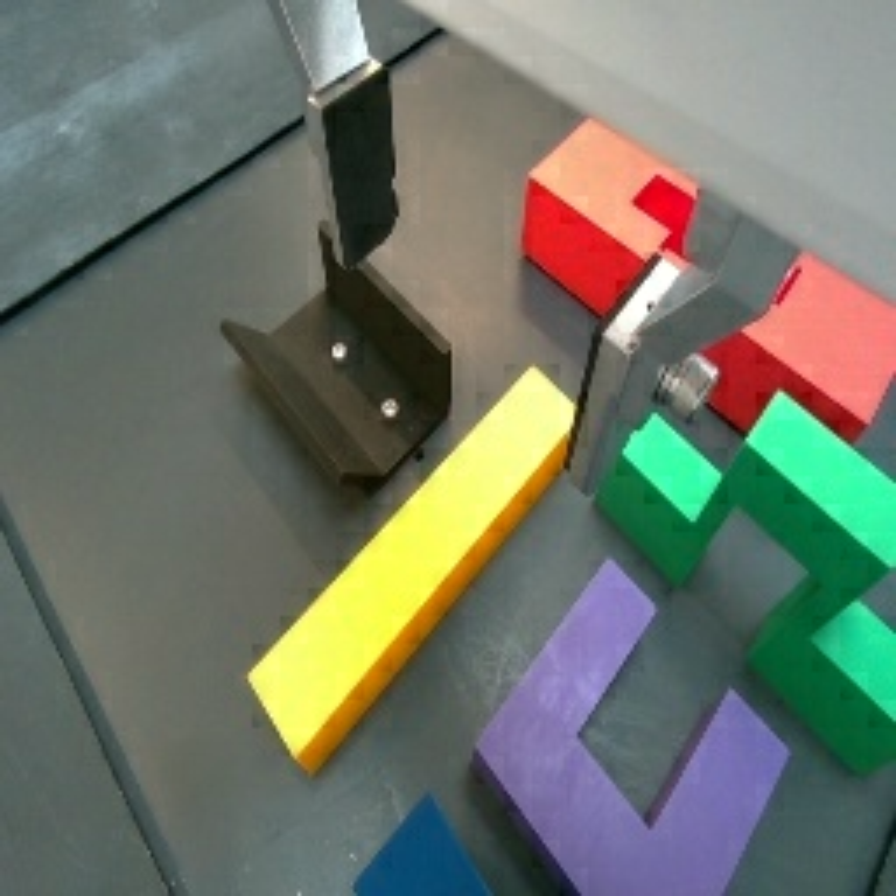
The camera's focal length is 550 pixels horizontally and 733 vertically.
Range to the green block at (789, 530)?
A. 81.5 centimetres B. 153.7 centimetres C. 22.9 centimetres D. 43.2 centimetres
C

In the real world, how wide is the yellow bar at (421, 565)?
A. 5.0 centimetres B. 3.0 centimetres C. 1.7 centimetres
A

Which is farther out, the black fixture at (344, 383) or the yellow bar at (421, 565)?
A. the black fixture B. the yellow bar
A

